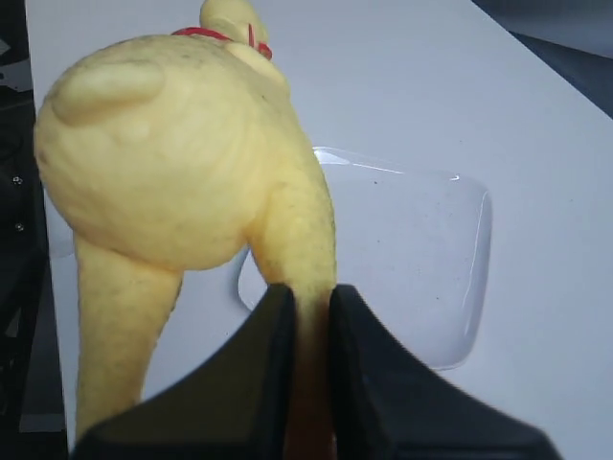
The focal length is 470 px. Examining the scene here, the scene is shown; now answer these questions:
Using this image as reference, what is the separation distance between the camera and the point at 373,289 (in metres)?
0.487

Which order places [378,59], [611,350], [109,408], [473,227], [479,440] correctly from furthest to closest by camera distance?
[378,59], [473,227], [611,350], [109,408], [479,440]

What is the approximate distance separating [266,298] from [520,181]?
1.750 feet

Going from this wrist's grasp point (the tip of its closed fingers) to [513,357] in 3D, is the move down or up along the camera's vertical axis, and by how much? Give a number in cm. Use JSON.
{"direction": "down", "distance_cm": 10.3}

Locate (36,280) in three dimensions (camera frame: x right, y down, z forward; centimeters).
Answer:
(-29.4, 7.6, 52.2)

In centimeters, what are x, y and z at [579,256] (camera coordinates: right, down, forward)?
(29.1, 4.8, 50.6)

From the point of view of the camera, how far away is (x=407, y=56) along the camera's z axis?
715 millimetres

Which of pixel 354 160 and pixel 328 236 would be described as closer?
pixel 328 236

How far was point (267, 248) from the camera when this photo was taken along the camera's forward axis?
0.124 metres

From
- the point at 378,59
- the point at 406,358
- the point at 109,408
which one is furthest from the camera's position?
the point at 378,59

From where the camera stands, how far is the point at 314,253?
0.122 m

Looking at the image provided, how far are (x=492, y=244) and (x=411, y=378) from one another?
0.479 meters

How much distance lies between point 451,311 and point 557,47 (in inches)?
28.06

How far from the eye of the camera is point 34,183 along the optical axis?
57.9cm

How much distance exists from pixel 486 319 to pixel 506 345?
0.029m

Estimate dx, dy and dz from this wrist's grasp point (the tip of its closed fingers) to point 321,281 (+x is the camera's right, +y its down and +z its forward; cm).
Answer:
(0.3, -1.6, 0.1)

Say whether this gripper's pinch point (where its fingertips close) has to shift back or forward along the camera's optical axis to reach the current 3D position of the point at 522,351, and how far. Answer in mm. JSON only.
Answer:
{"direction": "forward", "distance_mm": 328}

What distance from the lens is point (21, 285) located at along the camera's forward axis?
50.5 cm

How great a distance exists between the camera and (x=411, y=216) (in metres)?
0.541

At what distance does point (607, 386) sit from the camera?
1.399ft

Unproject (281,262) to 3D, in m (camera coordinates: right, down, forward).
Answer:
(-0.006, 0.013, 0.121)

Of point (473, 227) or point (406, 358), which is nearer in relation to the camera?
point (406, 358)

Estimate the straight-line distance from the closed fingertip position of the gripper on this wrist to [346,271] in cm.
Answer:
38.3

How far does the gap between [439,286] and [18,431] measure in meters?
0.438

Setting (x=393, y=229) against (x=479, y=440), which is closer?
(x=479, y=440)

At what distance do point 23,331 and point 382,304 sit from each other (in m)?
0.383

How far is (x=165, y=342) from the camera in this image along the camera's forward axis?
45.6cm
